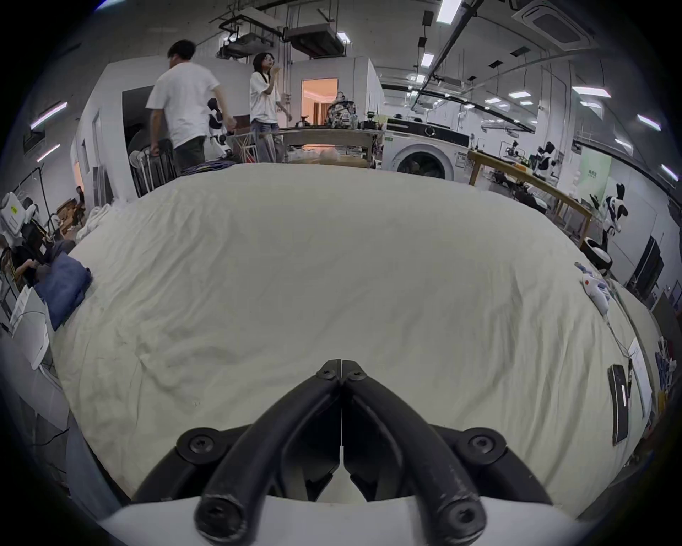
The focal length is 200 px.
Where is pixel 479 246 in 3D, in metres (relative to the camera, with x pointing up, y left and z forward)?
(0.057, -0.292, 0.359)

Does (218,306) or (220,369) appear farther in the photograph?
(218,306)

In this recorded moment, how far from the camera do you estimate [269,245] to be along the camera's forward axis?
12.96 inches

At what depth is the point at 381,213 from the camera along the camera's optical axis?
43.8 cm

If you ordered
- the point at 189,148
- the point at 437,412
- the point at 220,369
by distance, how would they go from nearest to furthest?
the point at 437,412 < the point at 220,369 < the point at 189,148

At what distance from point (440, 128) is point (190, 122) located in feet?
12.34

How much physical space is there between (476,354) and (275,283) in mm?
267

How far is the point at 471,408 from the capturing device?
14.1 cm

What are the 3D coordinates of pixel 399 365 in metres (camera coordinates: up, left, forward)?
(-0.092, -0.058, 0.183)

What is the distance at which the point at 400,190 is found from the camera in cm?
59.1

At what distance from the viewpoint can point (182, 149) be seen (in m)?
2.93

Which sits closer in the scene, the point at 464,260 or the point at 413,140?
the point at 464,260

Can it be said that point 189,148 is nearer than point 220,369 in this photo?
No

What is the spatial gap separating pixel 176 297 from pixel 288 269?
177mm

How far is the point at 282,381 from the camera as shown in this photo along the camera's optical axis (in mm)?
167

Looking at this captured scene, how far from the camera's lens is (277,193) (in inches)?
20.37

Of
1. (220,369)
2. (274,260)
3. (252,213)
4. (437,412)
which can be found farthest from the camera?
(252,213)

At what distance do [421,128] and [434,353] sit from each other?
1.39m

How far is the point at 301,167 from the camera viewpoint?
2.667ft

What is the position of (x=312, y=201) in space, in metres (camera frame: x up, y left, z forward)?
(0.178, 0.071, 0.478)

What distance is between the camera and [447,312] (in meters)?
0.23

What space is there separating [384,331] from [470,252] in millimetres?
258

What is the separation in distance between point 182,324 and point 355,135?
1548mm
